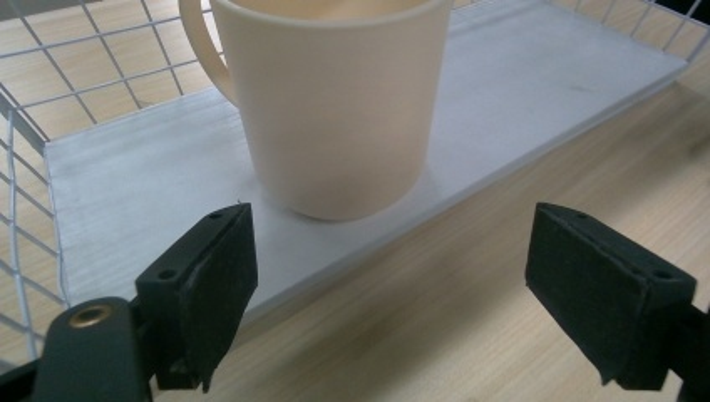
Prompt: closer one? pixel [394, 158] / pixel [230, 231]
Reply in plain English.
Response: Looks like pixel [230, 231].

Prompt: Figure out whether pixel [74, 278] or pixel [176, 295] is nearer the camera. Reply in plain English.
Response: It looks like pixel [176, 295] is nearer.

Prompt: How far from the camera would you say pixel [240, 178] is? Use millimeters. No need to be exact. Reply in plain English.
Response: Roughly 185 mm.

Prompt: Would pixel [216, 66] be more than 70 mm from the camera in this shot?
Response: yes

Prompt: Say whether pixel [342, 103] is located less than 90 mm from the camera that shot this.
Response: no

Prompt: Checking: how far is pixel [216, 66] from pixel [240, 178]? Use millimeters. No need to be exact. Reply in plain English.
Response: Approximately 58 mm.

